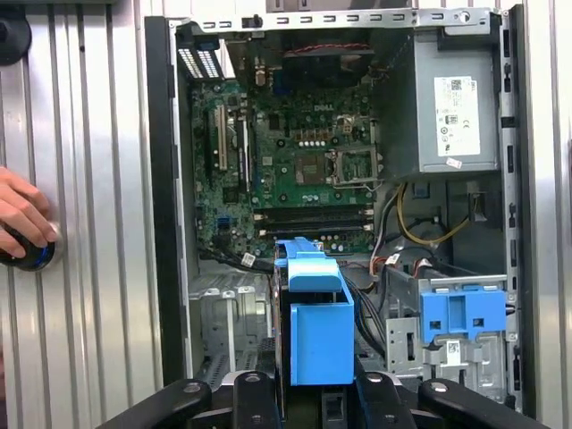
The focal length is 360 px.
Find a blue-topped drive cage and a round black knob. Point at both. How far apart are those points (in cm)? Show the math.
Blue-topped drive cage: at (316, 303), depth ≈ 11.2 cm
Round black knob: at (37, 258), depth ≈ 46.6 cm
Gap across the image ≈ 33.9 cm
Depth gap = 46.6 − 11.2 = 35.4 cm
Distance = √(gap across the image² + depth gap²) = √(33.9² + 35.4²) = 49.0 cm
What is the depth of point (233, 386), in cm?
10.9
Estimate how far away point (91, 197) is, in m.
0.502
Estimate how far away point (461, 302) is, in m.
0.344
